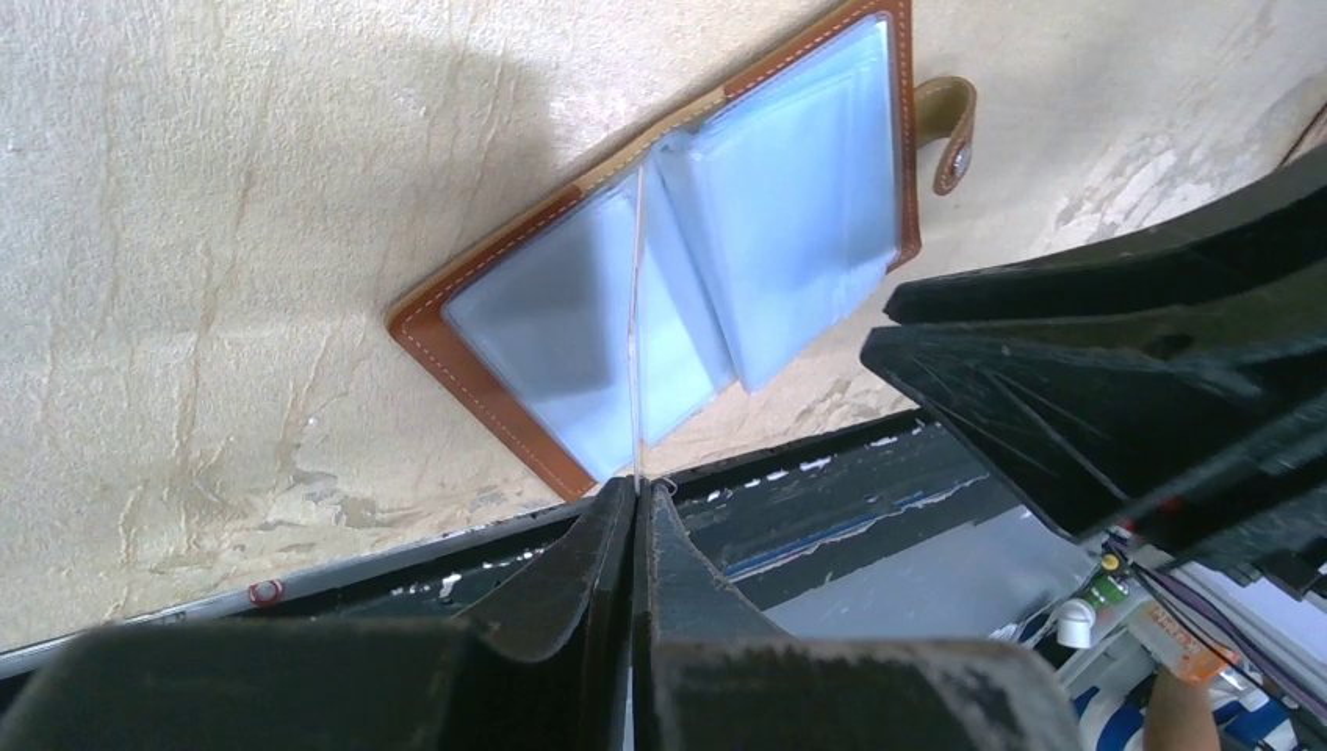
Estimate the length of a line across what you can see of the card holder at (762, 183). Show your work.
Actual span ≈ 17.5 cm
Edges: (474, 413), (965, 81)
Span in pixels = √((965 − 474)² + (413 − 81)²) = 593 px
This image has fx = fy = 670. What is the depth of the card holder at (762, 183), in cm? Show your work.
Depth = focal length × actual span ÷ span in pixels = 670 × 17.5 ÷ 593 = 19.8 cm
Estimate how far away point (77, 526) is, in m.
0.156
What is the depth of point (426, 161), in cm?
14.6
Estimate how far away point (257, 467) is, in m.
0.171
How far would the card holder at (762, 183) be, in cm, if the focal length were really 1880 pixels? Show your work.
Depth = focal length × actual span ÷ span in pixels = 1880 × 17.5 ÷ 593 = 55.5 cm
